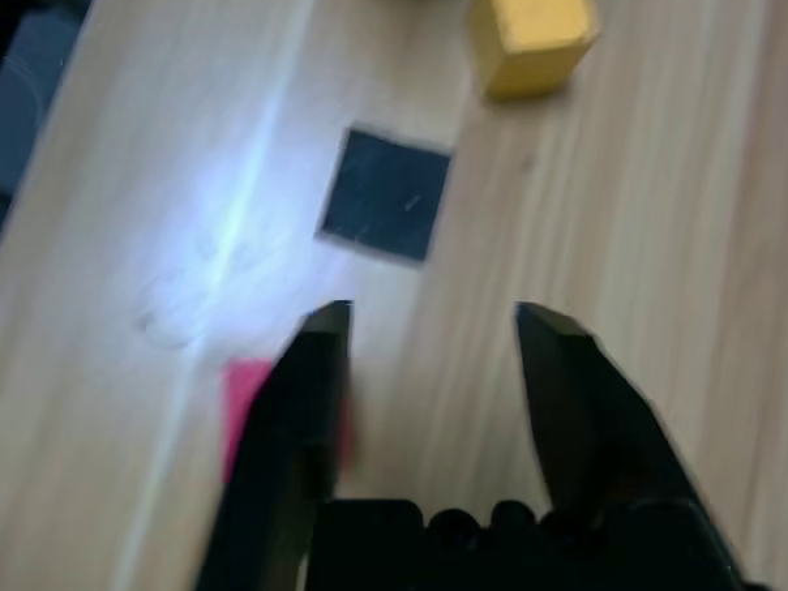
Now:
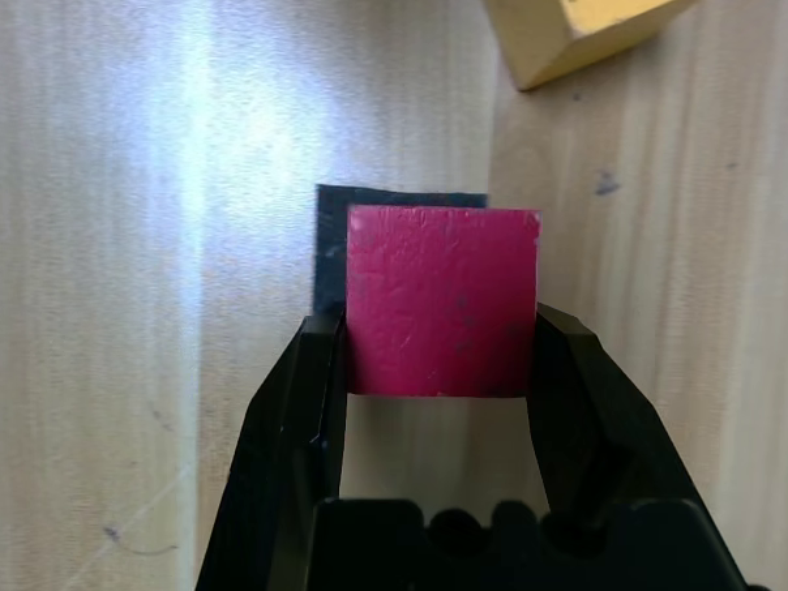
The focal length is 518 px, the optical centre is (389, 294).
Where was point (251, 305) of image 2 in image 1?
[284, 187]
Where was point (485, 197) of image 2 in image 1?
[450, 158]
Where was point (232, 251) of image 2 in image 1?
[282, 151]
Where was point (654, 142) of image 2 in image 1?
[558, 149]
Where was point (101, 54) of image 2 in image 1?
[235, 24]
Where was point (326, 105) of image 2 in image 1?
[363, 83]
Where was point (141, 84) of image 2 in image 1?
[254, 45]
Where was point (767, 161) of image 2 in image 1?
[627, 176]
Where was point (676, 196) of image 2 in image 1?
[569, 184]
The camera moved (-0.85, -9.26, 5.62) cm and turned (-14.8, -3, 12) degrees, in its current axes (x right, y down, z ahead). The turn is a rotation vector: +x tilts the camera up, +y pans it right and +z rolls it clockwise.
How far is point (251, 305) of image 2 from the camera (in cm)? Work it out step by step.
Same point in image 1: (284, 187)
Lens distortion: small
Corrected for the turn = (284, 187) rotated by (14.8, 3, -12) degrees = (268, 64)
Shift in y = 64 − 305 = -241 px
Pixels from centre = 64 − 294 = -230 px
Depth = (focal length × move down − pixels from centre × move ahead) ÷ shift = (518 × (-9.26) − (-230) × 5.62) ÷ (-241) = (-4796.68 − (-1292.6)) ÷ (-241) = -3504.08 ÷ (-241) = 14.5 cm
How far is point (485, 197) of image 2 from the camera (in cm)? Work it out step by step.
Same point in image 1: (450, 158)
Lens distortion: small
Corrected for the turn = (450, 158) rotated by (14.8, 3, -12) degrees = (438, -14)
Shift in y = -14 − 197 = -211 px
Pixels from centre = -14 − 294 = -308 px
Depth = (focal length × move down − pixels from centre × move ahead) ÷ shift = (518 × (-9.26) − (-308) × 5.62) ÷ (-211) = (-4796.68 − (-1730.96)) ÷ (-211) = -3065.72 ÷ (-211) = 14.5 cm
